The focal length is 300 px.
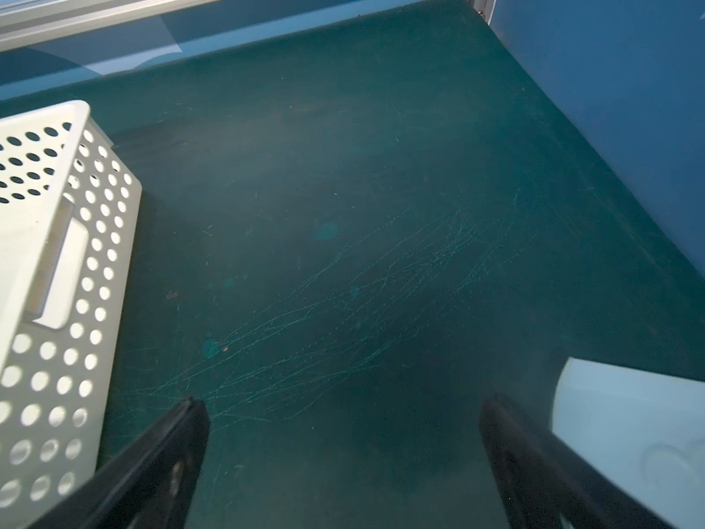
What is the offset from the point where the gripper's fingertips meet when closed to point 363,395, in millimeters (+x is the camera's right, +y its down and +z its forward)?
(11, 30, 95)

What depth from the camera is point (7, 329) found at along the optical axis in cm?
13.7

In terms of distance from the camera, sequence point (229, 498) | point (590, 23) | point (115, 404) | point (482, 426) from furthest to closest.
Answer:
point (590, 23) → point (115, 404) → point (229, 498) → point (482, 426)

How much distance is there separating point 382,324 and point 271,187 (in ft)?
0.508

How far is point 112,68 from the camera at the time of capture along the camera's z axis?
37.0 centimetres

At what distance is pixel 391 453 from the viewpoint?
0.179 metres

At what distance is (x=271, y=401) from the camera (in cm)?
19.2

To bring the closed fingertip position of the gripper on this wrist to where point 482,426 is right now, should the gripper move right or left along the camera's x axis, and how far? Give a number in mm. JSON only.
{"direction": "right", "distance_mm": 47}

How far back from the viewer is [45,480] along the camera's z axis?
145 mm

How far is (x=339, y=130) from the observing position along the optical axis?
0.298 meters

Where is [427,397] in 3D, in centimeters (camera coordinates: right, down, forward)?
(4.6, 7.7, 19.1)

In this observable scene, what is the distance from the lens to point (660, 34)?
0.212m

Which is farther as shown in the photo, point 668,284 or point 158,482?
point 668,284

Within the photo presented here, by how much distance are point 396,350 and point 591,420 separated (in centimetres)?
11.3

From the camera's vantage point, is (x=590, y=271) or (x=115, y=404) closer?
(x=115, y=404)

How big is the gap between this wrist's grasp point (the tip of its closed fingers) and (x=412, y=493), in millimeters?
109

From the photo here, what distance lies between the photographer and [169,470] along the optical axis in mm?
79

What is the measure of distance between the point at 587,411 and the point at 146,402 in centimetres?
27.2

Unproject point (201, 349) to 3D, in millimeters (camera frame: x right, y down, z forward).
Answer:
(-107, 56, 206)

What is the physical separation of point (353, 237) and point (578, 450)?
183mm

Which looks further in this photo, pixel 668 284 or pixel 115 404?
pixel 668 284

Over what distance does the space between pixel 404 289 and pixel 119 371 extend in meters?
0.208

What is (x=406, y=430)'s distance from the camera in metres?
0.184

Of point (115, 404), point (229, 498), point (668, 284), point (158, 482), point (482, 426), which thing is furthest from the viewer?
point (668, 284)

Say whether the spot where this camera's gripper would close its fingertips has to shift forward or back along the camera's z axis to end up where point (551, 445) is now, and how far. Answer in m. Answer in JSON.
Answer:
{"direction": "back", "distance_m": 0.021}

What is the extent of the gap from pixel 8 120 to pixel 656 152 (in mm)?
493

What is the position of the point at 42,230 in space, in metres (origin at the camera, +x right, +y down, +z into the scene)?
(-0.180, -0.018, 0.162)
